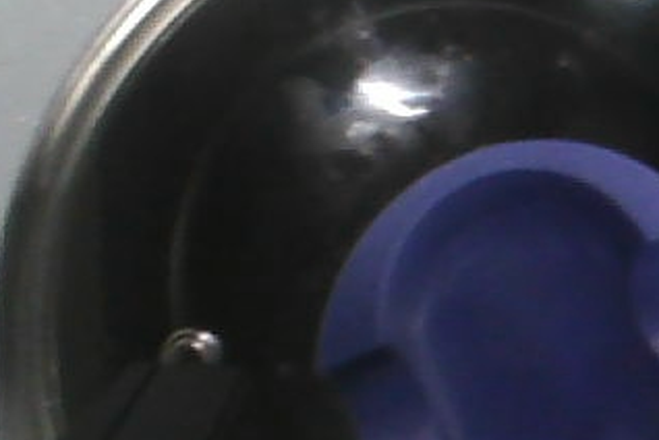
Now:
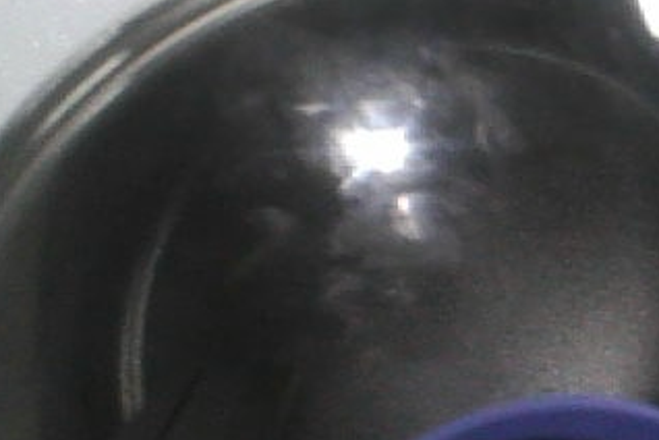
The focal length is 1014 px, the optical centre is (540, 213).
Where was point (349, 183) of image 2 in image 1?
[349, 122]
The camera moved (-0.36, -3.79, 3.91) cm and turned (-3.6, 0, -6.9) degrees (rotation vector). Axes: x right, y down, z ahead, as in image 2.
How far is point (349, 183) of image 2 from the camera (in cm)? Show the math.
Same point in image 1: (349, 122)
Lens distortion: small
Without the rotation = (349, 122) rotated by (3.6, 0, 6.9) degrees = (364, 35)
Parallax in y = 35 - 183 = -148 px
Pixels from centre = 35 - 213 = -178 px
Depth = (focal length * move down - pixels from centre * move ahead) / parallax = (1014 * (-3.79) - (-178) * 3.91) / (-148) = (-3843.06 - (-695.98)) / (-148) = -3147.08 / (-148) = 21.3 cm
